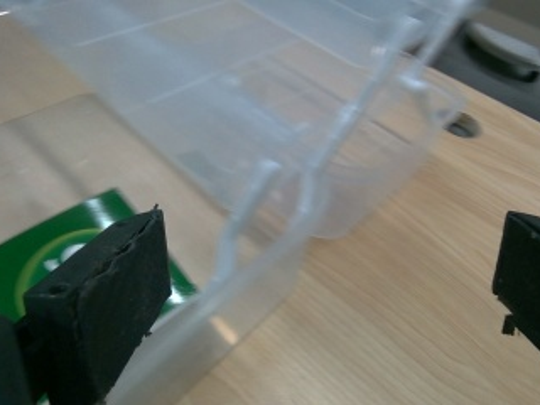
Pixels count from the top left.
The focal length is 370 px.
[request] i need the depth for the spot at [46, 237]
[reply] The depth is 187 mm.
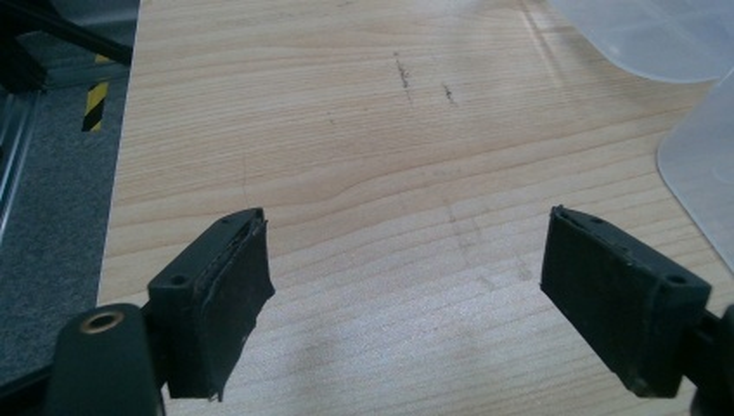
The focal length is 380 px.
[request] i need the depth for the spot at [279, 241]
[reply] The depth is 165 mm.
